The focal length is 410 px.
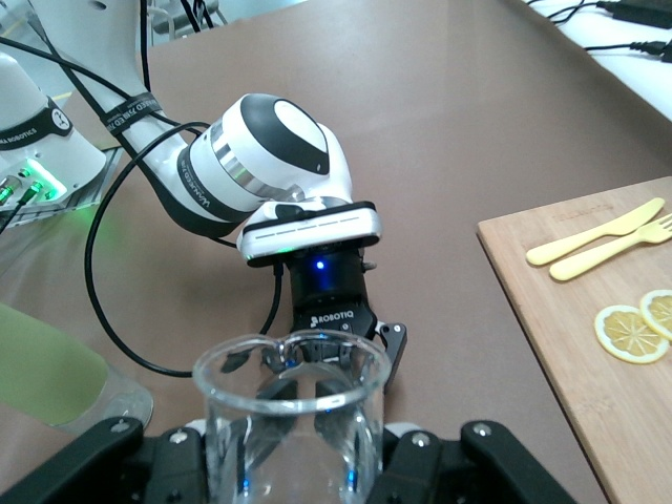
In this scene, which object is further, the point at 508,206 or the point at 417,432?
the point at 508,206

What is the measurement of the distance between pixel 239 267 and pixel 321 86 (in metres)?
0.48

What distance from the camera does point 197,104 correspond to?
92.9 centimetres

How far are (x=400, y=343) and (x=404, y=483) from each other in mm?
243

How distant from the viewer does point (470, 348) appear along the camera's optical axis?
1.386 feet

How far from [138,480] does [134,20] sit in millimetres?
330

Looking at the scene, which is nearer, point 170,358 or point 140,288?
point 170,358

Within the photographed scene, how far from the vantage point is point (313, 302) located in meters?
0.32

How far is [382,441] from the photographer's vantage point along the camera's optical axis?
0.12 meters

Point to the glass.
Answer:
[293,419]

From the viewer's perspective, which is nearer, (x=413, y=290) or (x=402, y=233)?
(x=413, y=290)

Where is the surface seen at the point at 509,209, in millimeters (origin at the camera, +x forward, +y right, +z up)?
(530, 224, 58)

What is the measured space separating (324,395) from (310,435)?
36mm

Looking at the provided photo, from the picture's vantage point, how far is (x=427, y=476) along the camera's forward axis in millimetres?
97

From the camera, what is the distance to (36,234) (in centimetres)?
72.9

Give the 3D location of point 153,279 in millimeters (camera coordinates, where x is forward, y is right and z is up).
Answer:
(590, -270, -38)

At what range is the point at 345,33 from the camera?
1012 millimetres

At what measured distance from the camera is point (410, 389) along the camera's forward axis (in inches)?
16.10
